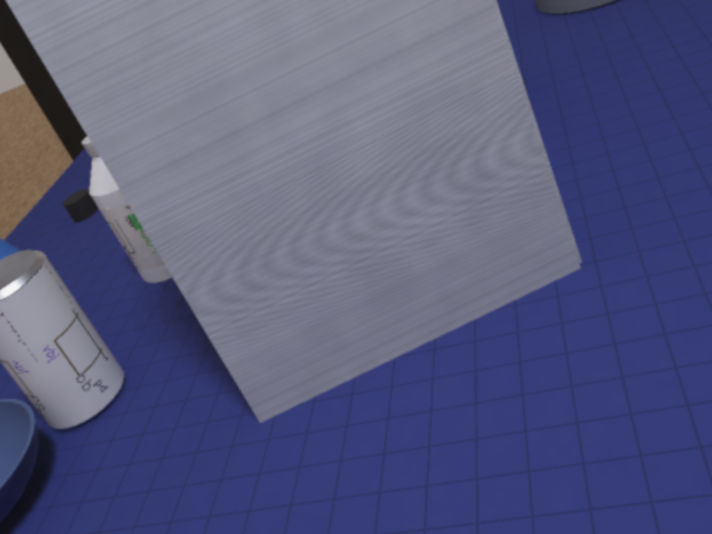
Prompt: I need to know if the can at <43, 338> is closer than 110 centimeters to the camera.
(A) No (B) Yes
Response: B

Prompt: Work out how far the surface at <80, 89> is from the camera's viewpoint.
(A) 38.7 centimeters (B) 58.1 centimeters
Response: A

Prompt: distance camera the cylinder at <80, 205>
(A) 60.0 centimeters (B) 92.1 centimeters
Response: B

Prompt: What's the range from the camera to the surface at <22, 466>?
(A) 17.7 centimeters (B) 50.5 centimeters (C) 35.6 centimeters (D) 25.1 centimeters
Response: B

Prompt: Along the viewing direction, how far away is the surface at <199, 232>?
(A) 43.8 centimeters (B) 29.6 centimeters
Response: A

